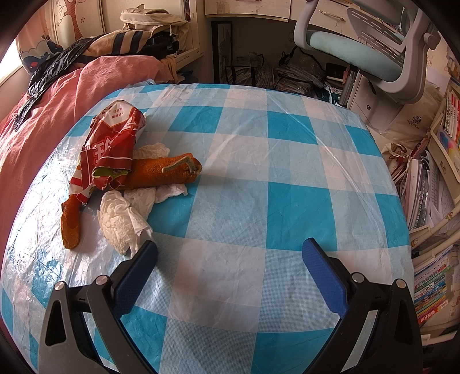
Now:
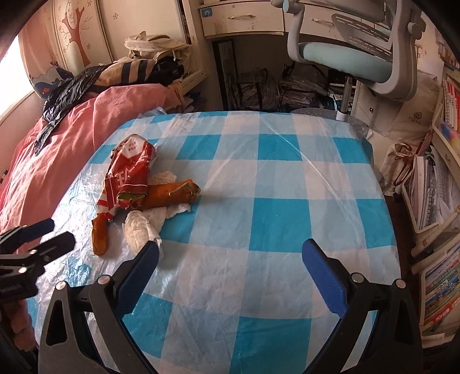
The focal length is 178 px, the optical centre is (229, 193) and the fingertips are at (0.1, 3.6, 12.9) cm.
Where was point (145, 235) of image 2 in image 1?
[126, 222]
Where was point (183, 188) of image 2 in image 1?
[180, 164]
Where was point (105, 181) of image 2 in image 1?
[81, 154]
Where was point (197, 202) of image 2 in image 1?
[196, 183]
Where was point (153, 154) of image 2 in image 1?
[141, 122]
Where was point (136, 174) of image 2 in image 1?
[119, 144]
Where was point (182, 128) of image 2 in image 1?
[177, 98]
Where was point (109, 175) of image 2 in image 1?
[87, 147]
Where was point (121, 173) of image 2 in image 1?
[100, 144]
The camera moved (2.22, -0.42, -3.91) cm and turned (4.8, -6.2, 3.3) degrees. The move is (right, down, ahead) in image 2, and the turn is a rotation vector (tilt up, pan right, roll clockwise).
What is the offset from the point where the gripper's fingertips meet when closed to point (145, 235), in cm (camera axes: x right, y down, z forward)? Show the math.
Match in image 1: (126, 222)
Lens distortion: too large to triangulate
Depth ≈ 14.4 cm
Right of the camera ≈ -7.6 cm
Down from the camera ≈ 3.7 cm
From the fingertips = (right, down, depth) - fingertips = (-7.6, 3.7, 14.4) - (0.1, 3.6, 12.9) = (-7.7, 0.1, 1.5) cm
Between the fingers? no
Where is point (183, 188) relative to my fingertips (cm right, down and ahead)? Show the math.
Match in image 1: (180, 164)
Lens distortion: small
Corrected for the turn = (180, 164) rotated by (-4.8, 6.2, -3.3) degrees = (199, 182)
Parallax in x = 199 - 183 = 16 px
Pixels from centre = 199 - 229 = -30 px
Depth = (focal length × move right - pixels from centre × move ahead) / parallax = (178 × 2.22 - (-30) × (-3.91)) / 16 = (395.16 - 117.3) / 16 = 277.86 / 16 = 17.4 cm
Right of the camera ≈ -4.7 cm
Down from the camera ≈ -0.5 cm
From the fingertips = (right, down, depth) - fingertips = (-4.7, -0.5, 17.4) - (0.1, 3.6, 12.9) = (-4.8, -4.1, 4.5) cm
Between the fingers? no
